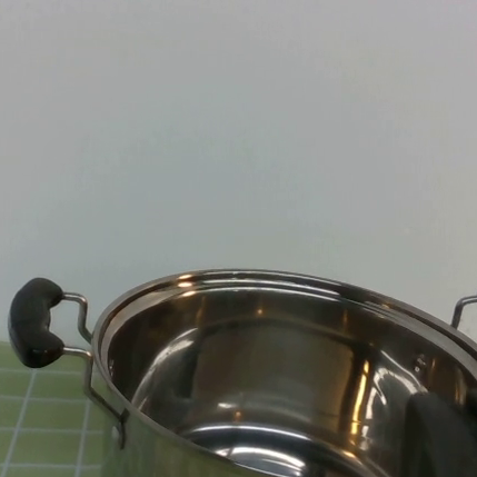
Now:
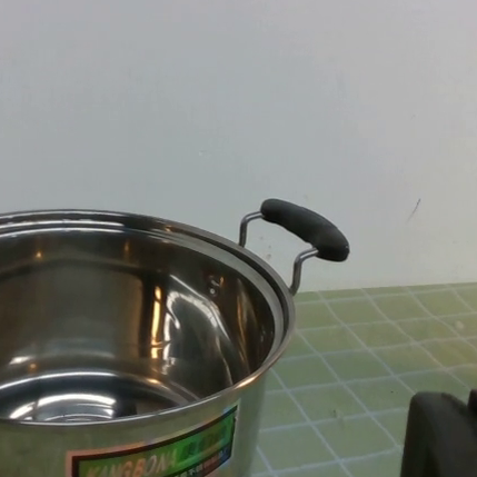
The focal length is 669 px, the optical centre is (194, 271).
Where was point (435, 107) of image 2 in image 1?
out of view
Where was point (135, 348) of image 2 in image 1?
[336, 418]
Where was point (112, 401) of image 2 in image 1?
[301, 464]
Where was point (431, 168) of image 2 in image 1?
out of view
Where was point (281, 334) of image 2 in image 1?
out of view
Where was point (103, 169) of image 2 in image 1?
[320, 237]
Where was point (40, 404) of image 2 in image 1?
[234, 452]
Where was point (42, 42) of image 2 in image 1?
[284, 117]
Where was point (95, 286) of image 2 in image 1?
[303, 349]
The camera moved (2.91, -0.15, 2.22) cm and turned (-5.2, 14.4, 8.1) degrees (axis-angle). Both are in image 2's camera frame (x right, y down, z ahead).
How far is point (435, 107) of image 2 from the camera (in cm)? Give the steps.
In image 1: out of view, so can't triangulate
Estimated depth ≈ 61.6 cm
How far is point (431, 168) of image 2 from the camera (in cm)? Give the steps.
In image 1: out of view, so can't triangulate
Estimated depth ≈ 64.9 cm
